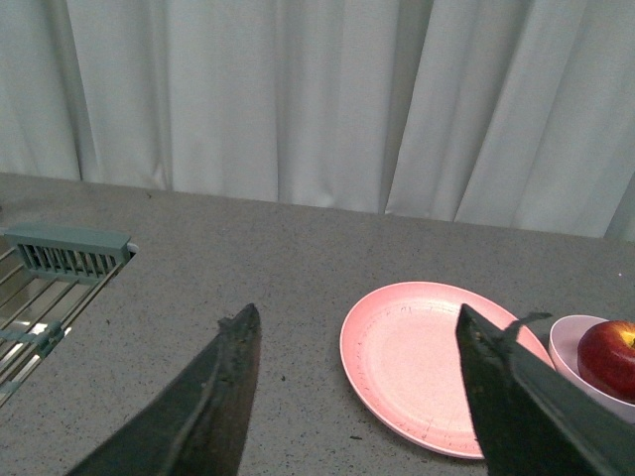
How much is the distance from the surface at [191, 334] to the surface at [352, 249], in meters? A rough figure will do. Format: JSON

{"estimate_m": 0.29}

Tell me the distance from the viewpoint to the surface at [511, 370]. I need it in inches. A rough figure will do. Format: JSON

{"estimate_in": 3}

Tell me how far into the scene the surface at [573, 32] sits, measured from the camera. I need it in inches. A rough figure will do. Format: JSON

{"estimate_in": 22}

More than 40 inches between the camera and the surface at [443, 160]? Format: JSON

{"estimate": false}

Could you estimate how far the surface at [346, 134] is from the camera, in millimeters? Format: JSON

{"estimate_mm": 683}

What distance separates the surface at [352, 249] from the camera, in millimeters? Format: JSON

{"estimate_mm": 641}

